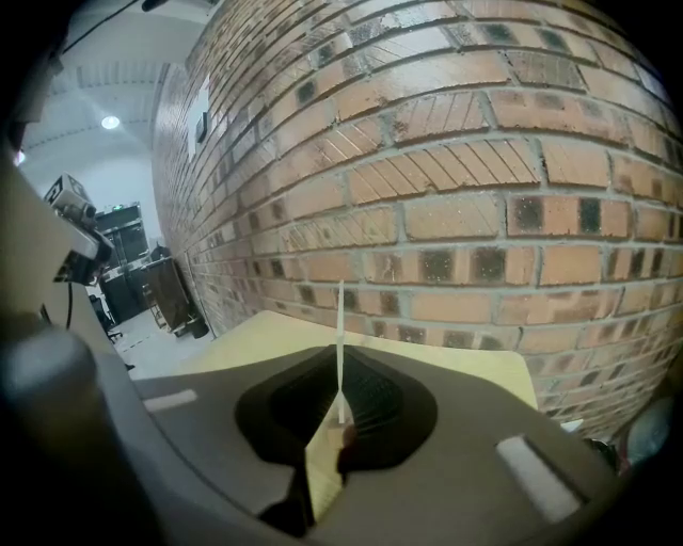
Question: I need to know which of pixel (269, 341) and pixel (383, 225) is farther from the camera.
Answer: Pixel (269, 341)

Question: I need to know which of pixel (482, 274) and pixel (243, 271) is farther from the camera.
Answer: Pixel (243, 271)

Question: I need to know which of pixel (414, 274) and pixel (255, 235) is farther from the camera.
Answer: Pixel (255, 235)

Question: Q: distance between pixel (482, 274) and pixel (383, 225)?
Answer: 5.6 inches

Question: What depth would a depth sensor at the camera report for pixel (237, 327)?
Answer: 15.6 inches

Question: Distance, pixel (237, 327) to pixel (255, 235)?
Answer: 10.5 inches

